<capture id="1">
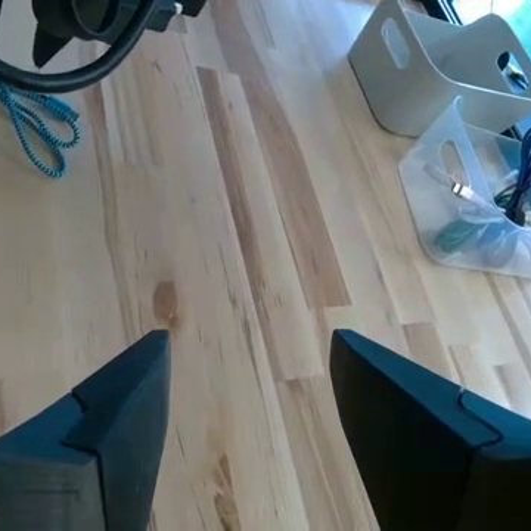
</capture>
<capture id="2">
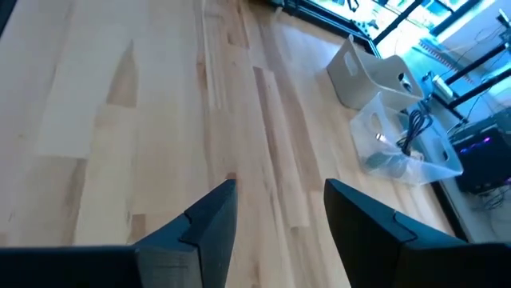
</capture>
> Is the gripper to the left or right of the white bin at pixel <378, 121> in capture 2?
left
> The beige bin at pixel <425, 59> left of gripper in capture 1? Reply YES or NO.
NO
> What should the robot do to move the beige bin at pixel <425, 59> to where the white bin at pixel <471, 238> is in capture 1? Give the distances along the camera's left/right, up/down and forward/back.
0.024 m to the right, then 0.166 m down, then 0.032 m back
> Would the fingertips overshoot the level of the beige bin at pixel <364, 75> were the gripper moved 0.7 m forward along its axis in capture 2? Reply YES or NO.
YES
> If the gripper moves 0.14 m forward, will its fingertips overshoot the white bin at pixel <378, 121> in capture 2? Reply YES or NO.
NO
